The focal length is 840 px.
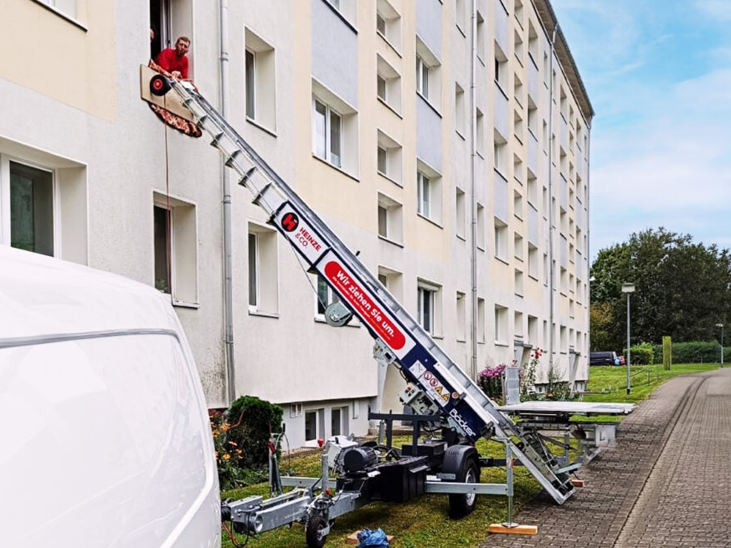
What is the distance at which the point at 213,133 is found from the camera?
31.9 ft

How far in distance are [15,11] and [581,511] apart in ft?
26.1

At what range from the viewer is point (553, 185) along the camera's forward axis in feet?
128

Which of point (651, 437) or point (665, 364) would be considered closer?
point (651, 437)

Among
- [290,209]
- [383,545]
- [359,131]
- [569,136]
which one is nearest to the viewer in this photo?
[383,545]

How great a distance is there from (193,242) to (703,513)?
7.10m

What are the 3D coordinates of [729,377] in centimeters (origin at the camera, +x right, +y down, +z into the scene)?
(2241, 639, 5116)

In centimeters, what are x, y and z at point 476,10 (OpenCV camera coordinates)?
(345, -818, 2592)

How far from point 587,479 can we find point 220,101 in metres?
7.42

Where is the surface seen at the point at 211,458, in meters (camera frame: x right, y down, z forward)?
(-0.54, 0.65, 2.93)

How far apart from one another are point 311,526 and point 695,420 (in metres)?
18.5

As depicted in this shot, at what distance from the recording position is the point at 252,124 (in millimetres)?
12583

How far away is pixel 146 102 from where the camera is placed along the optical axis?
10.1 meters

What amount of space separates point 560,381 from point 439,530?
26.1 meters

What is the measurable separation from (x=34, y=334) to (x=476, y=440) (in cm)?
785

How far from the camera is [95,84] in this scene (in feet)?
30.2

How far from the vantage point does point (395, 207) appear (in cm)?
1931

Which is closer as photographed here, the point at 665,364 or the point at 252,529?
the point at 252,529

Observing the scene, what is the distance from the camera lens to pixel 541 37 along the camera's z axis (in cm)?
3698

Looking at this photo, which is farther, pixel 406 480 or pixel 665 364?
pixel 665 364

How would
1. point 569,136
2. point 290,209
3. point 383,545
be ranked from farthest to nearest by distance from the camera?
point 569,136
point 290,209
point 383,545

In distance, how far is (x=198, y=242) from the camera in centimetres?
1106

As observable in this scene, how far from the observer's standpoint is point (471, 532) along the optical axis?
8.31 meters
